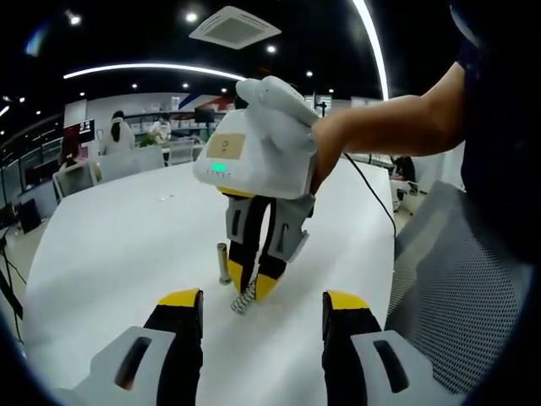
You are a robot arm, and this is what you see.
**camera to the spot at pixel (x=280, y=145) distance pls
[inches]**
3.5 in

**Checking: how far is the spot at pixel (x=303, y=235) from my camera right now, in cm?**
15.2 cm

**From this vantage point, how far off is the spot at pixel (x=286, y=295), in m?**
0.200 m

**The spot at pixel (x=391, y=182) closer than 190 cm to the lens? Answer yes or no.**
no

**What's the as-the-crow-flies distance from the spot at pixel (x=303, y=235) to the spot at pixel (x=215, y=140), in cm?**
10.4 cm

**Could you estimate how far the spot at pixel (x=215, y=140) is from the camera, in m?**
0.097 m

